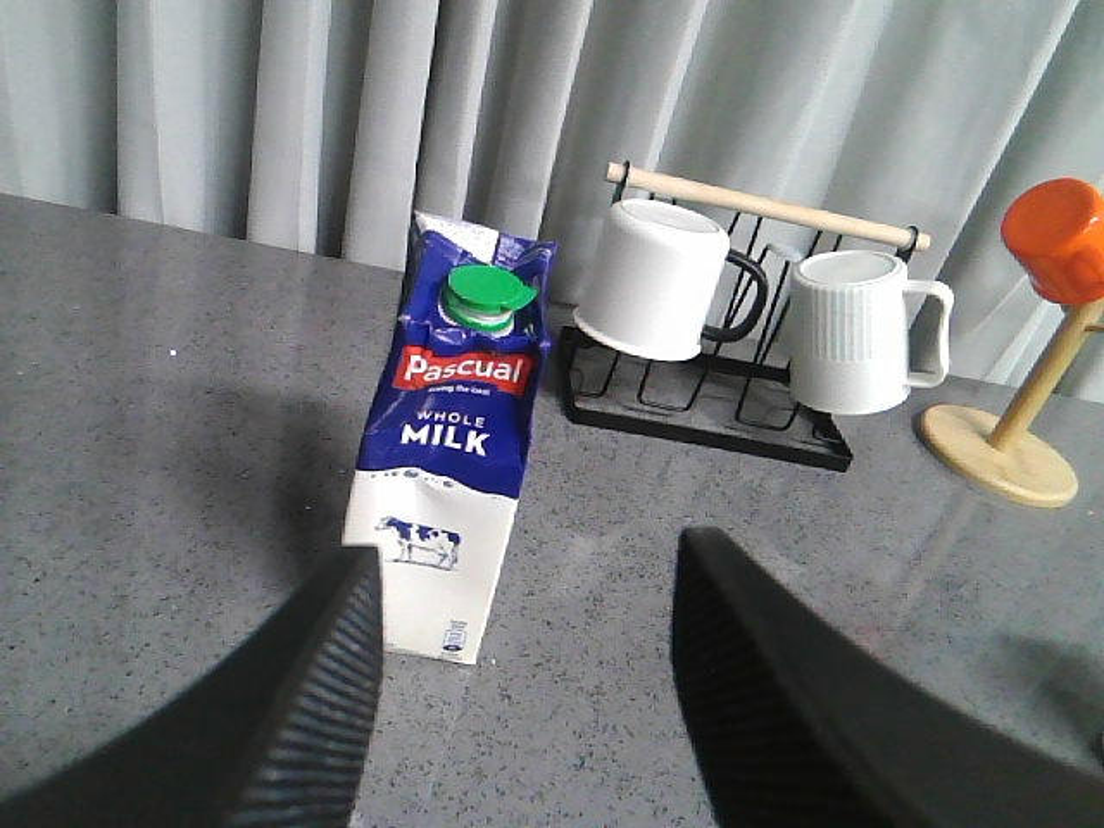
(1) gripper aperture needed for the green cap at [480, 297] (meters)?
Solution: 0.029 meters
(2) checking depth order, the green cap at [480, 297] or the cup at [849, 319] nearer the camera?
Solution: The green cap is in front.
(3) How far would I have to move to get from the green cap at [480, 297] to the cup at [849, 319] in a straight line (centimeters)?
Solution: I'd say 34.0 centimeters.
